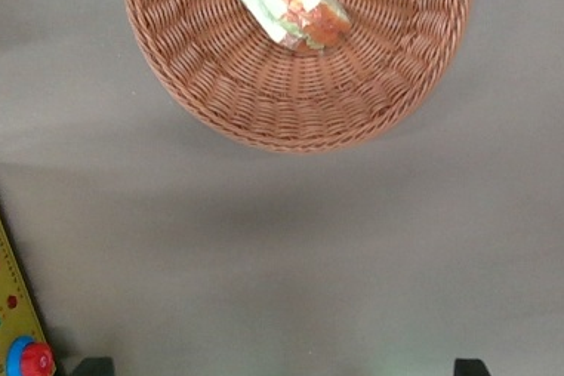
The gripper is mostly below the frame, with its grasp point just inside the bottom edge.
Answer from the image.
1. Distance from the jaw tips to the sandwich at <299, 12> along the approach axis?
About 28.4 centimetres
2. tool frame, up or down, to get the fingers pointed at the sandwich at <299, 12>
Up
